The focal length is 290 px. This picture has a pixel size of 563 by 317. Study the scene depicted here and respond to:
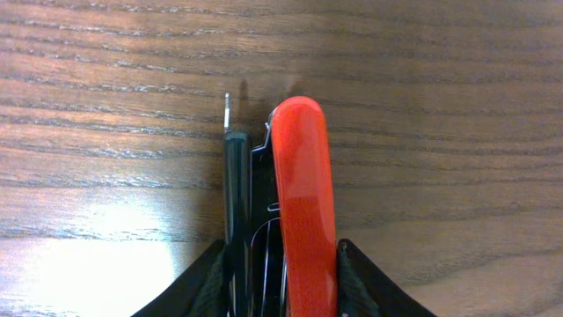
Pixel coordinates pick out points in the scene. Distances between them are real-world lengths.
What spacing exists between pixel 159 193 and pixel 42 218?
3.7 centimetres

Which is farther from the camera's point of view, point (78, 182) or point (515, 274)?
point (515, 274)

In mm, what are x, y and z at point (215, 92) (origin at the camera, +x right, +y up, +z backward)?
(-21, 22, -96)

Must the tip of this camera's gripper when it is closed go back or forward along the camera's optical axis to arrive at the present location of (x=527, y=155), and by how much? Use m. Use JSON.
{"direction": "forward", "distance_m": 0.018}

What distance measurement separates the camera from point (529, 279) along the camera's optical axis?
116mm

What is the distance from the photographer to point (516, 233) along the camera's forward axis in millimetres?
114

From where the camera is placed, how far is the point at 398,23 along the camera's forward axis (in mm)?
103

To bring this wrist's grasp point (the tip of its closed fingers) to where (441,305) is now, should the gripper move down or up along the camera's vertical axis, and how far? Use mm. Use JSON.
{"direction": "down", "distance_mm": 23}

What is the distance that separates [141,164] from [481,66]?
12.9 centimetres

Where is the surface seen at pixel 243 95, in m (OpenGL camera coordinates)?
(-0.012, 0.021, -0.097)

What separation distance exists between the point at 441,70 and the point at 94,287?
5.66 inches

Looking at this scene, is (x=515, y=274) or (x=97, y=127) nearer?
(x=97, y=127)

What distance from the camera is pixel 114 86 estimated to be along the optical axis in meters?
0.091

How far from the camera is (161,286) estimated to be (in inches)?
3.80

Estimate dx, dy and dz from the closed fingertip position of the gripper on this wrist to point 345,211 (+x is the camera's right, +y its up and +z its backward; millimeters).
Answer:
(24, 15, -9)

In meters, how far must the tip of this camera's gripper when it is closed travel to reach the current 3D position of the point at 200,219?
0.030

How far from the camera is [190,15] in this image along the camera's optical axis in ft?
0.306

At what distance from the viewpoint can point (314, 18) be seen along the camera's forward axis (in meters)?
0.099

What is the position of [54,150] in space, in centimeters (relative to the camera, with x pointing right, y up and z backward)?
(-7.1, 0.2, -9.0)

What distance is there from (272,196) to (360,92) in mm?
49

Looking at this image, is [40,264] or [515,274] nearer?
[40,264]

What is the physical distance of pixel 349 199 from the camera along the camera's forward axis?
0.104 metres

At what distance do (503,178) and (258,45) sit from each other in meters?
0.108

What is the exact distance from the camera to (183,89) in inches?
3.70

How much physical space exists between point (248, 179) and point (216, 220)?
20 millimetres
